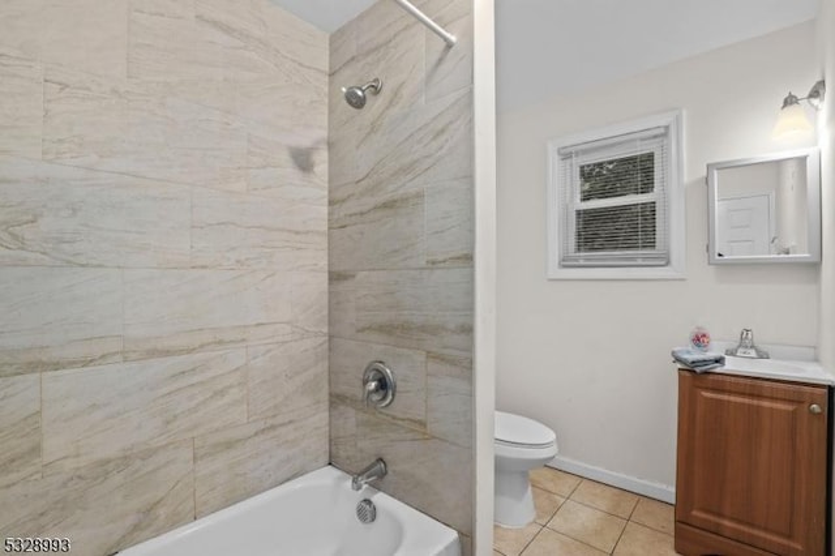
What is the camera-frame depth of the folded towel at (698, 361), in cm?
169.9
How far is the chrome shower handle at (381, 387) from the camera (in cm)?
141.5
